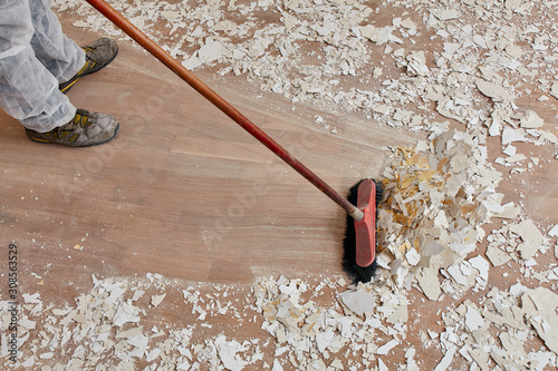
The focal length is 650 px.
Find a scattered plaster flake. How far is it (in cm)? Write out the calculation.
Position in the image: (528, 237)
Edge pixels: (523, 221), (531, 256)
Apparent span = sqrt((531 - 523)^2 + (256 - 221)^2) = 36 px
Real span ≈ 11.0 cm
Distance from the camera = focal length * real span / apparent span = 650 * 11.0 / 36 = 198.6 cm
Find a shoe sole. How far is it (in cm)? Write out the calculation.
Position in the image: (68, 145)
Edge pixels: (31, 140), (117, 134)
Apparent span = sqrt((117 - 31)^2 + (140 - 134)^2) = 86 px
Real span ≈ 29.8 cm
Distance from the camera = focal length * real span / apparent span = 650 * 29.8 / 86 = 225.2 cm
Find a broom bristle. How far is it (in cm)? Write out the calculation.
Position in the image: (352, 241)
Edge pixels: (355, 282), (363, 179)
Apparent span = sqrt((363 - 355)^2 + (282 - 179)^2) = 103 px
Real span ≈ 30.3 cm
Distance from the camera = focal length * real span / apparent span = 650 * 30.3 / 103 = 191.2 cm
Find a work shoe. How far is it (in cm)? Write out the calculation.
Position in the image: (80, 130)
Edge pixels: (29, 138), (118, 125)
Apparent span = sqrt((118 - 29)^2 + (138 - 125)^2) = 90 px
Real span ≈ 30.5 cm
Distance from the camera = focal length * real span / apparent span = 650 * 30.5 / 90 = 220.3 cm
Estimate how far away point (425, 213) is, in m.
1.907
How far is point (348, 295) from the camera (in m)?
1.864
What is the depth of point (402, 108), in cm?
225.5
